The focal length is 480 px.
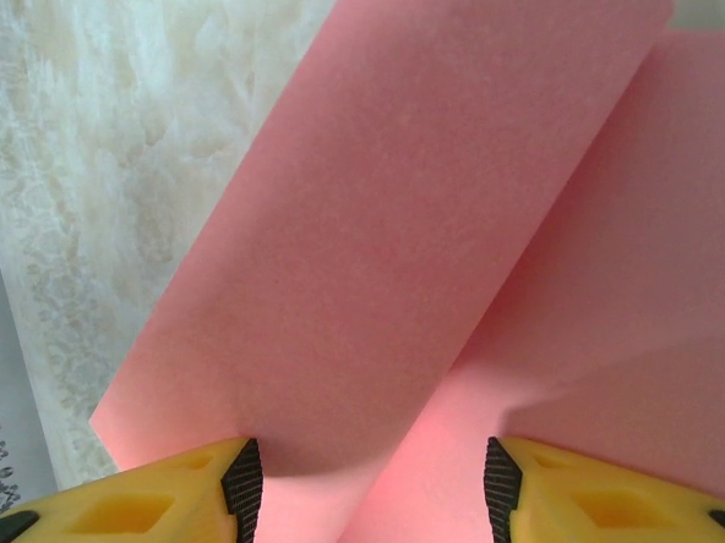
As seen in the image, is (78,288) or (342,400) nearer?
(342,400)

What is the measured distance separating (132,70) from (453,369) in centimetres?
16.3

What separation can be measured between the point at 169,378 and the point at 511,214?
2.84 inches

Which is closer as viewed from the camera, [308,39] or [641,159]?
[641,159]

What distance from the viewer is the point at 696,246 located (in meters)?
0.06

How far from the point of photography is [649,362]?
0.230 feet

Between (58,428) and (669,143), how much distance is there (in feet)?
1.88

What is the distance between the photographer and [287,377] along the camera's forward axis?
90mm

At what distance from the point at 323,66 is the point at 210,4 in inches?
3.16

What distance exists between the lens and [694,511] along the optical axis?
0.06 m

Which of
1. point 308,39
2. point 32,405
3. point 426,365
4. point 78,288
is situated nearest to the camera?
point 426,365

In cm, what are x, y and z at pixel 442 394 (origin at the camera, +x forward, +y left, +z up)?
(10.1, -1.7, -2.6)

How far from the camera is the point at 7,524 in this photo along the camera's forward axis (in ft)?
0.20

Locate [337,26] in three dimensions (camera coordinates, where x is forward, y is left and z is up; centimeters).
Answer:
(7.5, 0.4, 3.8)

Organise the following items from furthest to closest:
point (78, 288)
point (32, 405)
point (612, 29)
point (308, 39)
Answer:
point (32, 405), point (78, 288), point (308, 39), point (612, 29)

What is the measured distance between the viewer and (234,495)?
7.9 centimetres

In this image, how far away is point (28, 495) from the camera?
59.6 cm

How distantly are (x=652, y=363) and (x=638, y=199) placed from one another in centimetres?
2.4

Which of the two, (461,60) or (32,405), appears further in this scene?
(32,405)

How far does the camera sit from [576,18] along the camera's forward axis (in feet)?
0.20

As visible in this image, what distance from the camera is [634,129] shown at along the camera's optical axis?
6.5 cm

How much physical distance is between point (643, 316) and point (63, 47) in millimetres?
270

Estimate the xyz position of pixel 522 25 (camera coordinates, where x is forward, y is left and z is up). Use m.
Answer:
(0.064, -0.021, 0.033)
